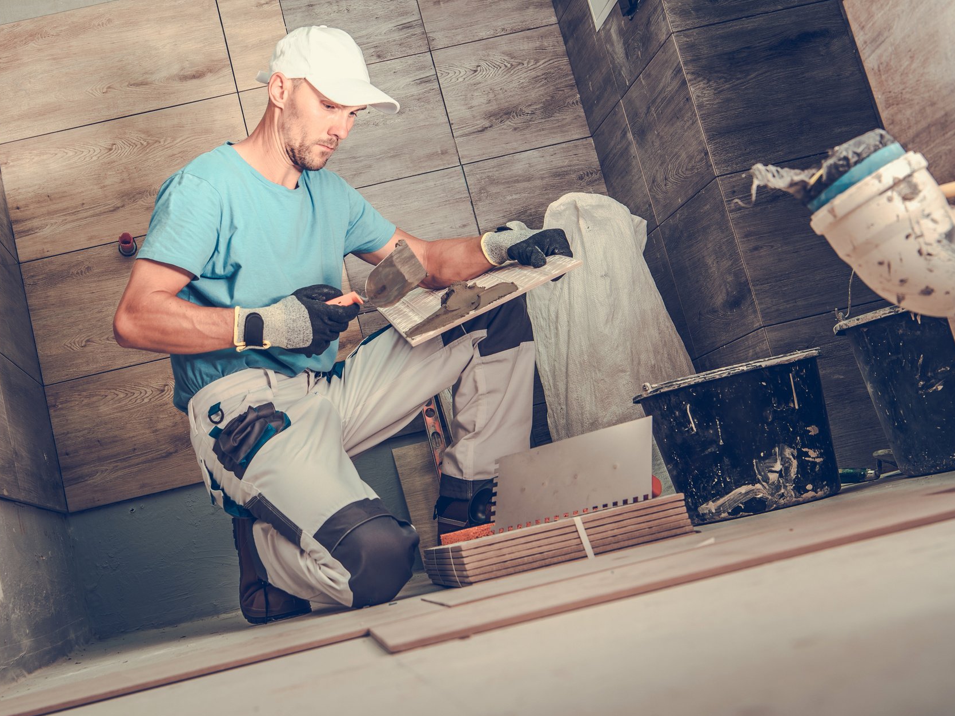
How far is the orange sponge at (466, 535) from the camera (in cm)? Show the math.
Edge pixels: (440, 540), (493, 528)
Real span ≈ 12.4 cm
Span in pixels = √((493 - 440)² + (540 - 528)²) = 54 px
Focal length ≈ 840 px
Depth = focal length · real span / span in pixels = 840 · 12.4 / 54 = 192.9 cm
